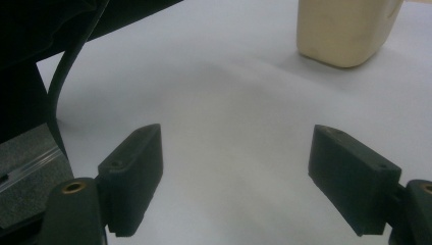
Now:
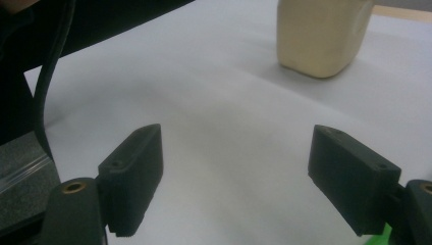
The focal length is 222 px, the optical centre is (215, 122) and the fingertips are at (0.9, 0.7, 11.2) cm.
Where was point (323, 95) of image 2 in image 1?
[344, 87]
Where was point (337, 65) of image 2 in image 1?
[364, 54]
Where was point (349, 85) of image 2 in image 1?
[376, 75]
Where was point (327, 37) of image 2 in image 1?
[355, 22]
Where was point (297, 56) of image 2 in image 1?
[319, 44]
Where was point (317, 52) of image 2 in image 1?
[342, 39]
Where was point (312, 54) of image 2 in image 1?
[336, 42]
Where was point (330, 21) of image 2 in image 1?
[360, 5]
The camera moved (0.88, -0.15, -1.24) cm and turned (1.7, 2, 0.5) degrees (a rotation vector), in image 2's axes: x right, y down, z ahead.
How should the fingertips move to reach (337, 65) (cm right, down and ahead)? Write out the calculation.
Same point in image 1: (364, 54)
Lens distortion: small
Corrected for the turn = (364, 54) rotated by (-1.7, -2, -0.5) degrees = (351, 61)
Shift in x = 351 - 337 = 14 px
Pixels from centre = 351 - 215 = 136 px
Depth = (focal length * move right - pixels from centre * move ahead) / shift = (222 * 0.88 - 136 * (-1.24)) / 14 = (195.36 - (-168.64)) / 14 = 364 / 14 = 26.0 cm
Right of the camera = (x - centre x) * depth / focal length = (337 - 215) * 26.0 / 222 = 14.3 cm
Down from the camera = (y - centre y) * depth / focal length = (65 - 122) * 26.0 / 222 = -6.7 cm
Offset = (right, down, depth) - fingertips = (14.3, -6.7, 26.0) - (0.9, 0.7, 11.2) = (13.4, -7.4, 14.8) cm
Would the fingertips close on that exact spot? no
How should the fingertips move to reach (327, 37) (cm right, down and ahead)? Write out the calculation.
Same point in image 1: (355, 22)
Lens distortion: small
Corrected for the turn = (355, 22) rotated by (-1.7, -2, -0.5) degrees = (342, 31)
Shift in x = 342 - 327 = 15 px
Pixels from centre = 342 - 215 = 127 px
Depth = (focal length * move right - pixels from centre * move ahead) / shift = (222 * 0.88 - 127 * (-1.24)) / 15 = (195.36 - (-157.48)) / 15 = 352.84 / 15 = 23.5 cm
Right of the camera = (x - centre x) * depth / focal length = (327 - 215) * 23.5 / 222 = 11.9 cm
Down from the camera = (y - centre y) * depth / focal length = (37 - 122) * 23.5 / 222 = -9.0 cm
Offset = (right, down, depth) - fingertips = (11.9, -9.0, 23.5) - (0.9, 0.7, 11.2) = (11.0, -9.7, 12.3) cm
Would the fingertips close on that exact spot? no
